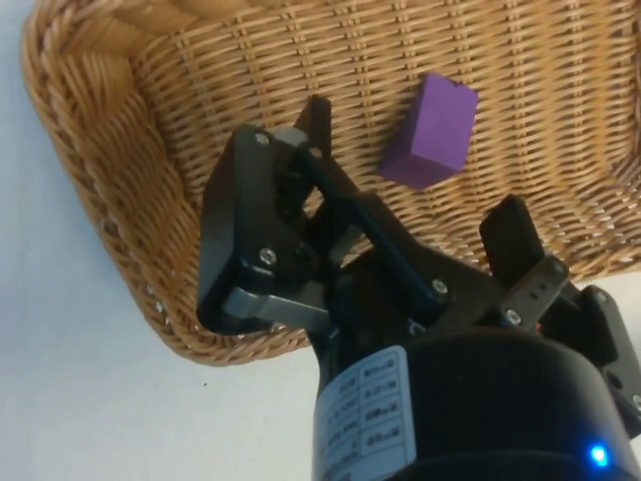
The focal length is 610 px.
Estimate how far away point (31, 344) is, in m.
0.38
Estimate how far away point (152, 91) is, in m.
0.30
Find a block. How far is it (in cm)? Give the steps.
Location: (428, 149)
Endpoints: (411, 186), (462, 85)
Span in the image = √((462 - 411)² + (186 - 85)²) = 113 px
True span ≈ 5.9 cm
Depth = focal length · true span / span in the image = 610 · 5.9 / 113 = 31.8 cm
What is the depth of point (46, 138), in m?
0.31
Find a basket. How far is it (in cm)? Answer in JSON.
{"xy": [141, 85], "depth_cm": 29.6}
